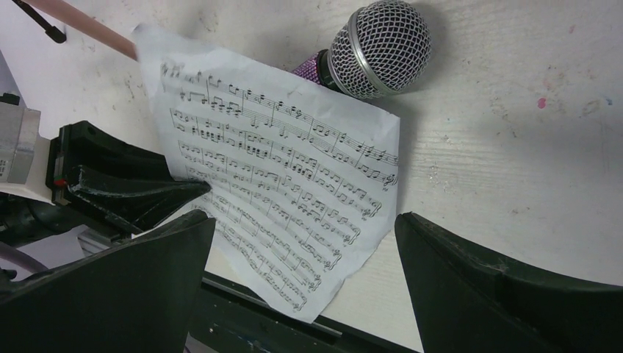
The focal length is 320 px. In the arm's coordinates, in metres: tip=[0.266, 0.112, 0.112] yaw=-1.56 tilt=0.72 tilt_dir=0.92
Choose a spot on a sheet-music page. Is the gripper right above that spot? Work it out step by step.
Sheet-music page: pixel (289, 145)
Spot straight below the gripper: (375, 158)
Error right in the image ≈ -0.065 m
Error up in the image ≈ -0.002 m
Image right, in the arm's axes = (cos(yaw), sin(yaw)) = (cos(-1.56), sin(-1.56)) = (0.011, -1.000)
Image up, in the arm's axes = (-sin(yaw), cos(yaw)) = (1.000, 0.011)
Move = error right × image right + error up × image up = -0.065 × (0.011, -1.000) + (-0.002) × (1.000, 0.011) = (-0.003, 0.065) m
Target = tip + move = (0.266, 0.112) + (-0.003, 0.065) = (0.263, 0.177) m
Length of the move = √((-0.003)² + 0.065²) = 0.065 m
Lined up (within 0.02 m)? 0.065 ≥ 0.02, so no
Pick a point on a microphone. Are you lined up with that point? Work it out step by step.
Microphone: pixel (372, 62)
Spot straight below the gripper: (375, 158)
Error right in the image ≈ 0.003 m
Error up in the image ≈ 0.063 m
Image right, in the arm's axes = (cos(yaw), sin(yaw)) = (cos(-1.56), sin(-1.56)) = (0.011, -1.000)
Image up, in the arm's axes = (-sin(yaw), cos(yaw)) = (1.000, 0.011)
Move = error right × image right + error up × image up = 0.003 × (0.011, -1.000) + 0.063 × (1.000, 0.011) = (0.063, -0.002) m
Target = tip + move = (0.266, 0.112) + (0.063, -0.002) = (0.329, 0.110) m
Length of the move = √(0.063² + (-0.002)²) = 0.063 m
Lined up (within 0.02 m)? 0.063 ≥ 0.02, so no
